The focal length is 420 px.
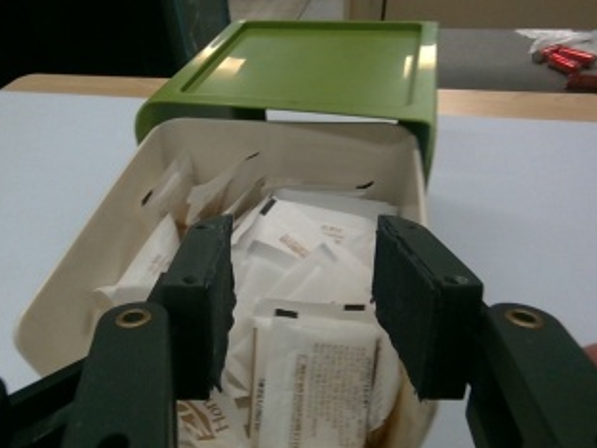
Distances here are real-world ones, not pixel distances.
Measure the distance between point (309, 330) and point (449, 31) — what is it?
101.86 inches

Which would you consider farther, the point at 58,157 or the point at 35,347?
the point at 58,157

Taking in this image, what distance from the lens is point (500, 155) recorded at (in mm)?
372

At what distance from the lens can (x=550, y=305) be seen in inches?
10.29

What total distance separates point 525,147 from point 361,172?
0.780 ft

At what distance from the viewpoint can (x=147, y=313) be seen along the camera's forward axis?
0.229 ft

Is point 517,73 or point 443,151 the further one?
point 517,73

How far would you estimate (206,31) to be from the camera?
1.552 m

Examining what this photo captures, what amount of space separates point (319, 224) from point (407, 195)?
1.69 inches

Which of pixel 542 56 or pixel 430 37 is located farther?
pixel 542 56

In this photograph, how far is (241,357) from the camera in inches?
6.86

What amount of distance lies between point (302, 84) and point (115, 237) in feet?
0.393

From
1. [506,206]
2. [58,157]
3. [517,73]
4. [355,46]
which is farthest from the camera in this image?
[517,73]

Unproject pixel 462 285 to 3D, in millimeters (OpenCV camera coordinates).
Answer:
(28, 11, 74)

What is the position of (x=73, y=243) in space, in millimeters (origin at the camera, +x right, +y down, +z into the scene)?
(-89, 8, 157)

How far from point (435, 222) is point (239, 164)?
0.170m

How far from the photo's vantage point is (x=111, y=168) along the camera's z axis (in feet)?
1.286

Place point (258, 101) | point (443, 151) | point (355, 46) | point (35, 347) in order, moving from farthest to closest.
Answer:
point (443, 151), point (355, 46), point (258, 101), point (35, 347)

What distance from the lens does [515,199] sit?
331 mm

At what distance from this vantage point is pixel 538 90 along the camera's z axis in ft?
5.976

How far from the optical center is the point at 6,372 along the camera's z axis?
24.1cm

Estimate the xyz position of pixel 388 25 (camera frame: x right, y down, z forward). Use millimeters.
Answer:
(57, -127, 269)

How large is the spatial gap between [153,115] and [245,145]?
50mm
